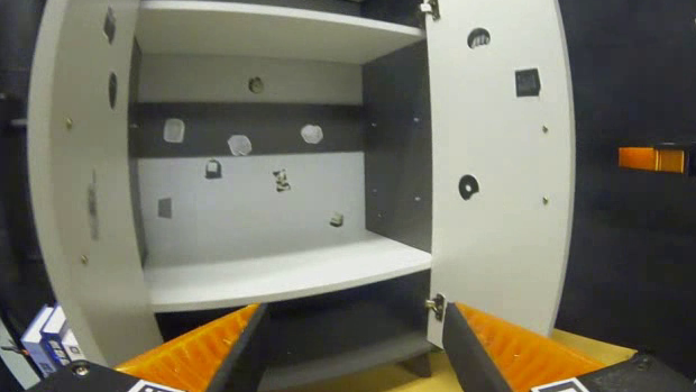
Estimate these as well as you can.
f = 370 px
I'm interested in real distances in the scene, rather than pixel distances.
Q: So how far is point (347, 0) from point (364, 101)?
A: That's roughly 291 mm.
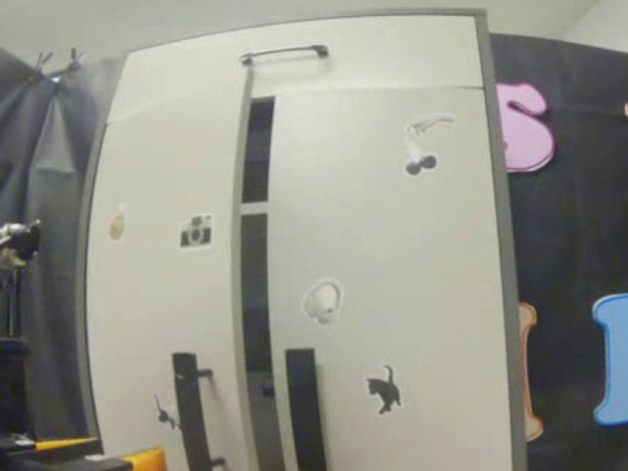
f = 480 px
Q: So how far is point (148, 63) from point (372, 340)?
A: That's roughly 568 mm.
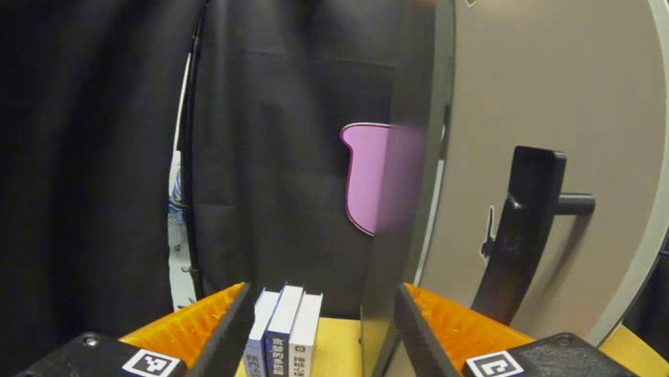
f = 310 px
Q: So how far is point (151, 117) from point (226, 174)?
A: That's roughly 216 mm.
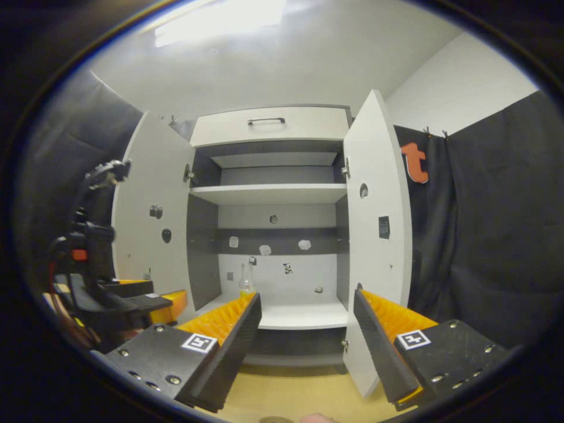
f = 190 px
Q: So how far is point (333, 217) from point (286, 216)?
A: That's roughly 196 mm.
